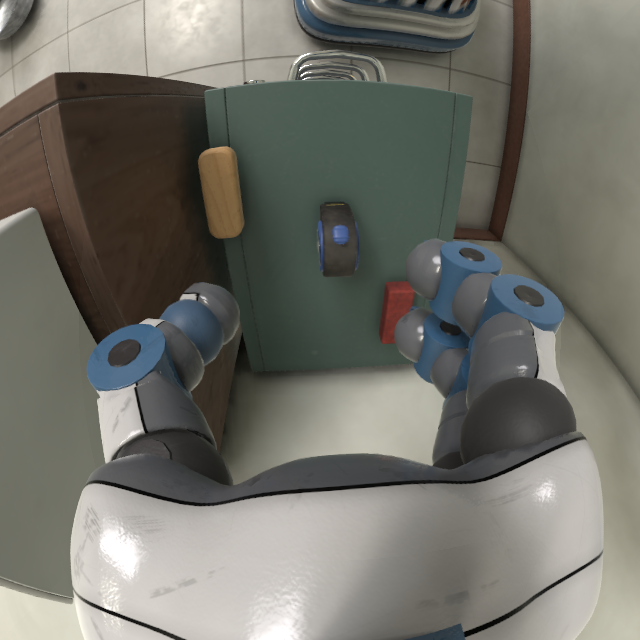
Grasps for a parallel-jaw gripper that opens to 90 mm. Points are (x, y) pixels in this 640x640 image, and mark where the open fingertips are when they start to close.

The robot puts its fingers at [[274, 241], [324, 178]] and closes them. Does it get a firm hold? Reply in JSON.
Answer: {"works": false, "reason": "misses"}

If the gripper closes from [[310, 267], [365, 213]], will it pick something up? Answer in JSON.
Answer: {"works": true}

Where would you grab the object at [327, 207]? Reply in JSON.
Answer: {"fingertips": [[307, 241], [366, 240]]}

